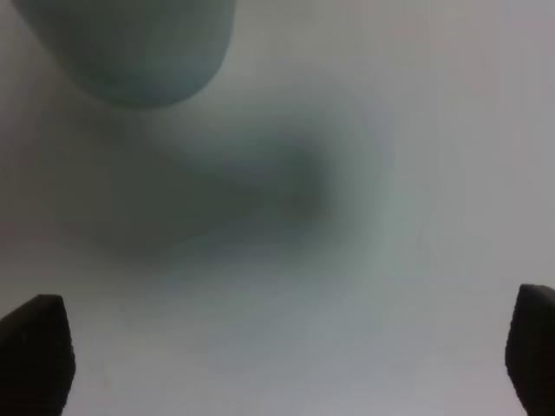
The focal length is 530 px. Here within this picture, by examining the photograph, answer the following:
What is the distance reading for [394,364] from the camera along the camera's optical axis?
0.716 feet

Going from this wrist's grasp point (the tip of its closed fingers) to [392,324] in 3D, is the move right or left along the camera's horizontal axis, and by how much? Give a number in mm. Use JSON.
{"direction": "right", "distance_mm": 45}

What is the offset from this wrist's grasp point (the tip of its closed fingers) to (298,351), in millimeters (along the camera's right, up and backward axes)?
(5, -28, -94)

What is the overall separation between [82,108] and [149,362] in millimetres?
110

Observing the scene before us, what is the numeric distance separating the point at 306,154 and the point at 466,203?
0.073m

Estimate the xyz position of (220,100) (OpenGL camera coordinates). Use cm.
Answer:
(-2.5, 4.7, -22.9)

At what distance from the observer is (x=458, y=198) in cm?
23.0

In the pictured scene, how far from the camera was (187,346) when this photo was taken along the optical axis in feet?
0.692

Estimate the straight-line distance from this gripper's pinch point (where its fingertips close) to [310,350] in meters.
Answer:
0.100

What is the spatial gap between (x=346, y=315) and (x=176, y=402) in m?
0.075

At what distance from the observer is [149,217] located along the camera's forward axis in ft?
0.725

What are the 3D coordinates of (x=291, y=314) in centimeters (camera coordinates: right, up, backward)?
(0.5, -4.3, -21.7)

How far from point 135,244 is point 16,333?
12.2 cm

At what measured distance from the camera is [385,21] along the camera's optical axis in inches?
9.37

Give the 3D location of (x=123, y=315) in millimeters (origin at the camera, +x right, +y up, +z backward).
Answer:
(-62, -43, -212)

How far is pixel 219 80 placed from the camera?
229 millimetres

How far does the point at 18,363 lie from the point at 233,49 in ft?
0.546

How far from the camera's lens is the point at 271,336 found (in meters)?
0.215

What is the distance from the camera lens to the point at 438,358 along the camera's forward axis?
0.220 m

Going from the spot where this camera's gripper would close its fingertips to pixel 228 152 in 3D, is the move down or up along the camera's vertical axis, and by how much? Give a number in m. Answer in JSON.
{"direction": "up", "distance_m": 0.054}

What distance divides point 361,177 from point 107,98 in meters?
0.113

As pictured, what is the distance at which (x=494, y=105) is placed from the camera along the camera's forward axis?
238mm
